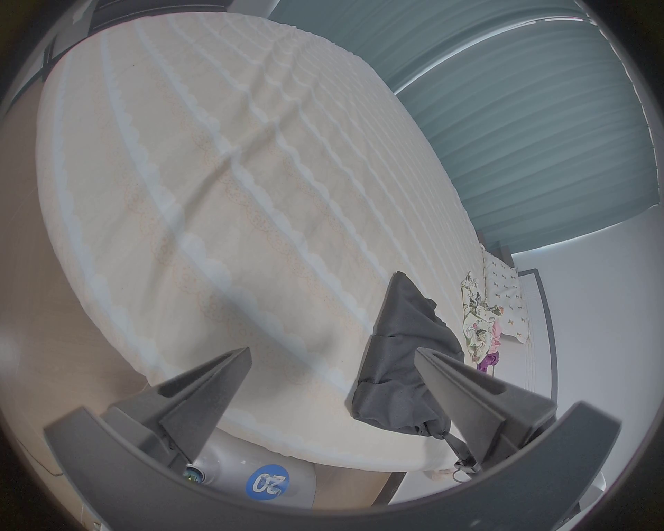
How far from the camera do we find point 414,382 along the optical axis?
0.219 meters

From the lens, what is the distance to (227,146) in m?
0.143

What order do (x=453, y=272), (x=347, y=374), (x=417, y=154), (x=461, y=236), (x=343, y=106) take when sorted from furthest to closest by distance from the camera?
(x=461, y=236)
(x=417, y=154)
(x=453, y=272)
(x=343, y=106)
(x=347, y=374)

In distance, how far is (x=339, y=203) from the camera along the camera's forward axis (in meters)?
0.228

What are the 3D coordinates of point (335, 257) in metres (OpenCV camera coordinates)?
(0.005, -0.009, 0.203)

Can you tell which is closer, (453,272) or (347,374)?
(347,374)

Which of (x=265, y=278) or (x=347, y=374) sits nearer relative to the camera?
(x=265, y=278)

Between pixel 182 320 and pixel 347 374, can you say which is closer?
pixel 182 320

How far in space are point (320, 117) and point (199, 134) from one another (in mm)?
208

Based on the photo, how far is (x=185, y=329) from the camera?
0.322 feet

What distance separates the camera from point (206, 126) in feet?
0.424

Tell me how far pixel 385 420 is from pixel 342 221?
9.83 inches

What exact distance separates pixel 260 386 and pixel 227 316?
0.062m

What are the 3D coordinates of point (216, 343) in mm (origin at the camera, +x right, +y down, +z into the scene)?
(-82, 56, 109)

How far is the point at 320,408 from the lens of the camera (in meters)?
0.144

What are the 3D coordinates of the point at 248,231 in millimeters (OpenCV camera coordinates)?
(-71, -29, 144)

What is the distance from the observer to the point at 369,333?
210 mm

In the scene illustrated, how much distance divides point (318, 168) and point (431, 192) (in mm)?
515

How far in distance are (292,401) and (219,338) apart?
0.082 meters

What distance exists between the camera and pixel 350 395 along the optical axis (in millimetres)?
167

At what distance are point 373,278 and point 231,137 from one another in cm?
23.7

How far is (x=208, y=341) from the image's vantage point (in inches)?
4.18

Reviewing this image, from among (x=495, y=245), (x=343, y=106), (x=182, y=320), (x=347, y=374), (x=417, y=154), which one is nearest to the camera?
(x=182, y=320)
